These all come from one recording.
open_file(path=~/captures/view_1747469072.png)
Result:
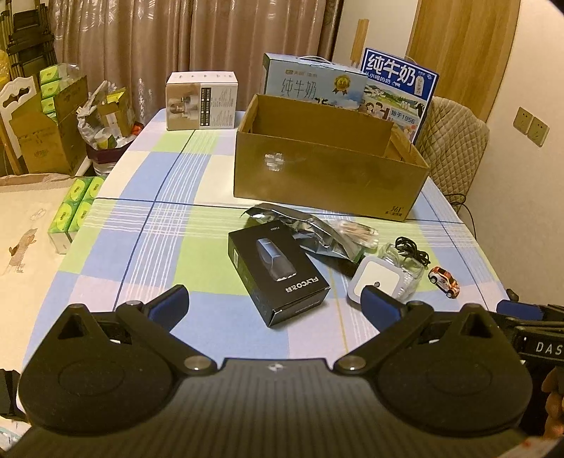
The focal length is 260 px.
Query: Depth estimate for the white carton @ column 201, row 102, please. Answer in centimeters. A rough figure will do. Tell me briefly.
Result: Depth: 59 centimeters.
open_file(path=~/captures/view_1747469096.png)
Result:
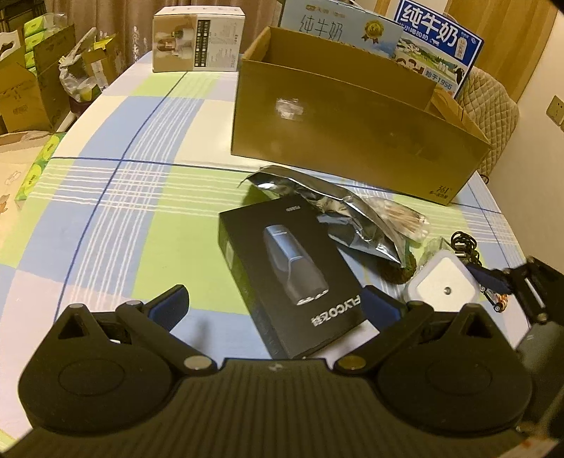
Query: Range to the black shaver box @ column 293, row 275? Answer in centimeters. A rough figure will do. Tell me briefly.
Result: Depth: 18 centimeters.
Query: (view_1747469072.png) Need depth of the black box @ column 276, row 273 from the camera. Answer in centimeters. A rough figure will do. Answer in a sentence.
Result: Its depth is about 30 centimeters.
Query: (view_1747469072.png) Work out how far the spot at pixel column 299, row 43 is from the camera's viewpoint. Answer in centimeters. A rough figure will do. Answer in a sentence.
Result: It's roughly 125 centimeters from the lens.
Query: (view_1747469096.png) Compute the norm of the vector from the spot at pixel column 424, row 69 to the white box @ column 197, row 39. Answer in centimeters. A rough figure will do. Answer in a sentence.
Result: It comes to 53 centimeters.
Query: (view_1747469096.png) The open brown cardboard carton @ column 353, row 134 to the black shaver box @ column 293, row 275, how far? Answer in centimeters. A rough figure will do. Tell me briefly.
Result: 18 centimeters or so.
